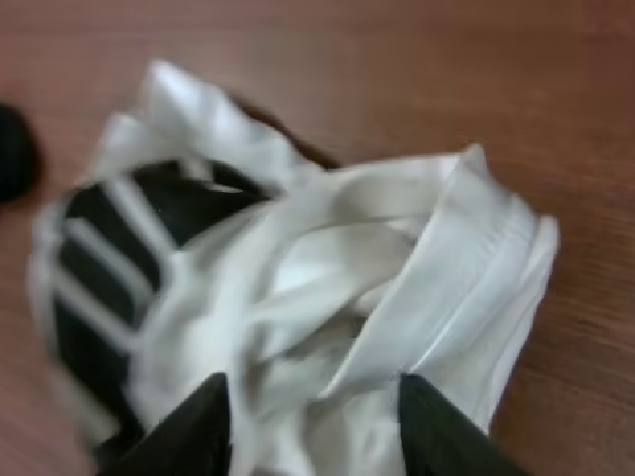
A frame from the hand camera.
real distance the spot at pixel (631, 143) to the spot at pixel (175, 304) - 18 cm
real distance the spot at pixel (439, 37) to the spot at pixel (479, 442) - 17 cm
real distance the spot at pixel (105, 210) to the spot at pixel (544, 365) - 18 cm
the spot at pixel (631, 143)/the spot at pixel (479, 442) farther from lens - The spot at pixel (631, 143)
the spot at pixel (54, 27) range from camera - 28 cm
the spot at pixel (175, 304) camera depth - 15 cm
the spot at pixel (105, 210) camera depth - 16 cm
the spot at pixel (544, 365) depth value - 17 cm
